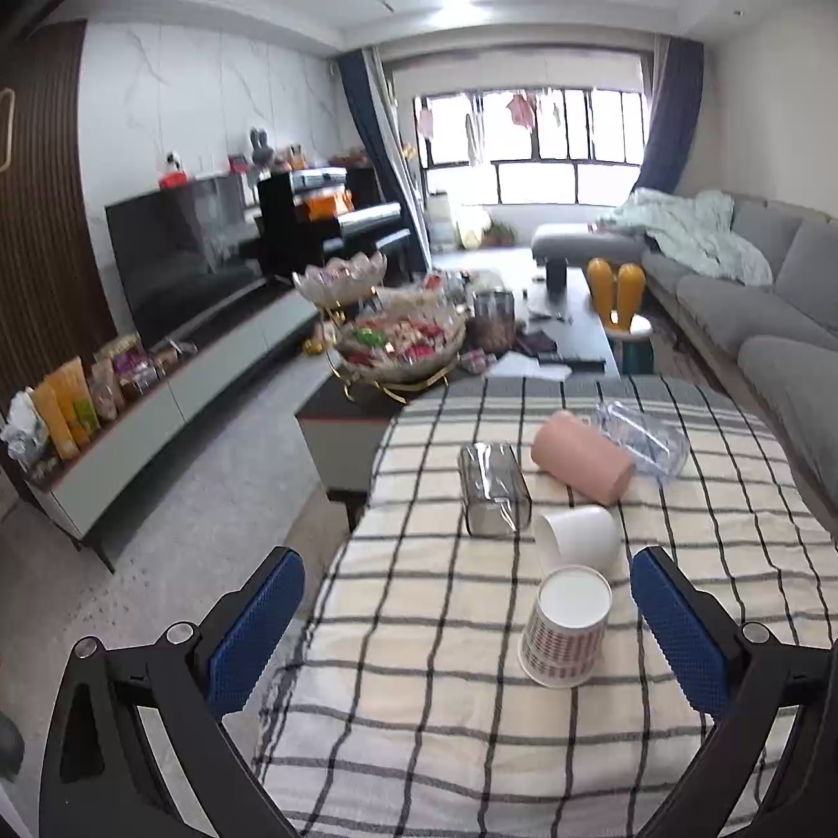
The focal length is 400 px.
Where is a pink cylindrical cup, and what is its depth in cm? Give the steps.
Position in the image: (570, 449)
Opposite edges: (567, 484), (599, 432)
Apparent size = √((599 − 567)² + (484 − 432)²) = 61 px
Physical size ≈ 6.7 cm
Depth = focal length × physical size ÷ apparent size = 400 × 6.7 ÷ 61 = 43.9 cm
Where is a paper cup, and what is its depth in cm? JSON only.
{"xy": [559, 644], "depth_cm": 23.4}
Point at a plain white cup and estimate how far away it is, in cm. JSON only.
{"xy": [584, 534], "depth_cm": 32.3}
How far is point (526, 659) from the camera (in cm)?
28.9
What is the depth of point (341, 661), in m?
0.297
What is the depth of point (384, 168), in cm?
283.5
